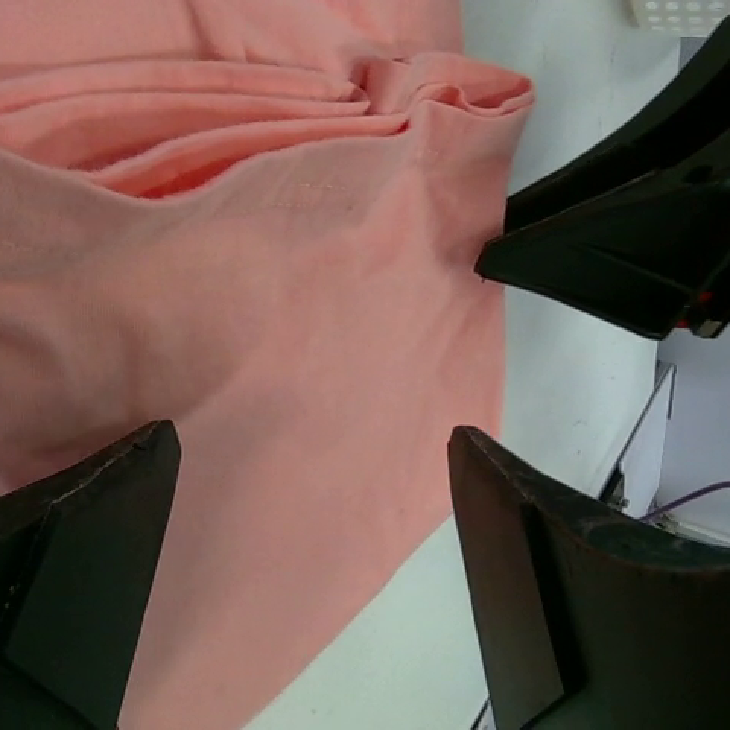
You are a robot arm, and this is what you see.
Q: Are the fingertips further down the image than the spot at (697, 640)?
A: no
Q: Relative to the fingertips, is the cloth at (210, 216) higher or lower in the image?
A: higher
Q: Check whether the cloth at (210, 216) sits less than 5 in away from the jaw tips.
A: yes
